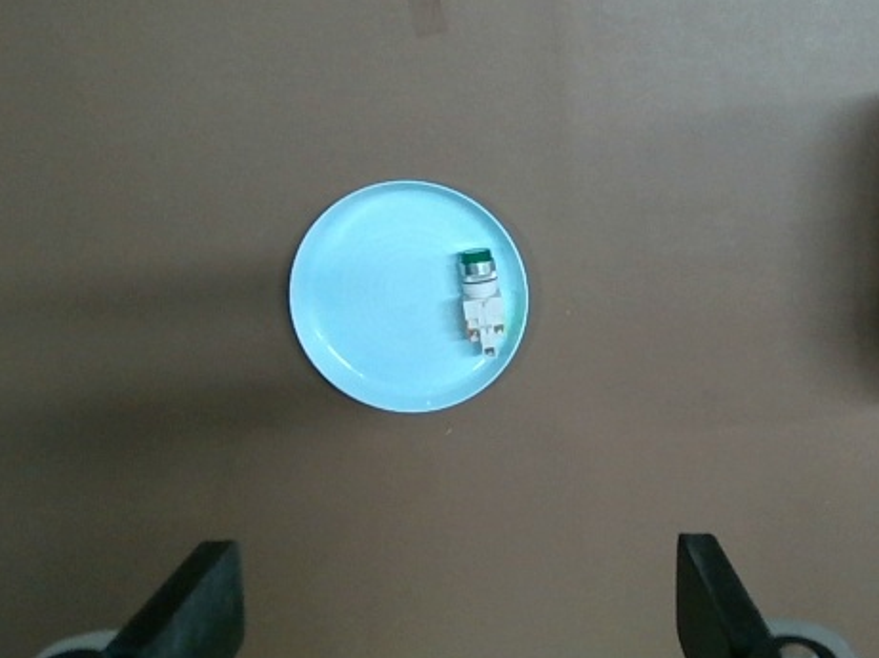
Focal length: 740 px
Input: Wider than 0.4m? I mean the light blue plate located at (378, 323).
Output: no
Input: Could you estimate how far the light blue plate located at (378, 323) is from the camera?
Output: 59.0cm
